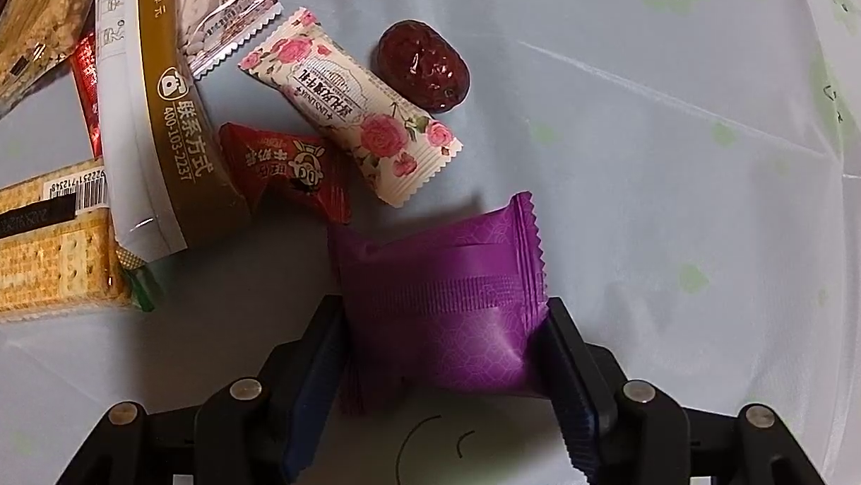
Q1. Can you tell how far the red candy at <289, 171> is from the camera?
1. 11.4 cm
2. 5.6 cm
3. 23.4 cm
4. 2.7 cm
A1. 1. 11.4 cm

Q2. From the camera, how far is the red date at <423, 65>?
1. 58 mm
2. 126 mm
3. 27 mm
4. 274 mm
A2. 2. 126 mm

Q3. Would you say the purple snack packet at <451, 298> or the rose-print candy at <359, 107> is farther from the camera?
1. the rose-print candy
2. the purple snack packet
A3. 1. the rose-print candy

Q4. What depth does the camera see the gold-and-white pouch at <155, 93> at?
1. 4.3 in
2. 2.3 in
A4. 1. 4.3 in

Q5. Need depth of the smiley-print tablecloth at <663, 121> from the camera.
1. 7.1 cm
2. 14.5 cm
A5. 2. 14.5 cm

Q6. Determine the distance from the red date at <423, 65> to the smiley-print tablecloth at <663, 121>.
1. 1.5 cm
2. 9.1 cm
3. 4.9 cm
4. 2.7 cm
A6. 2. 9.1 cm

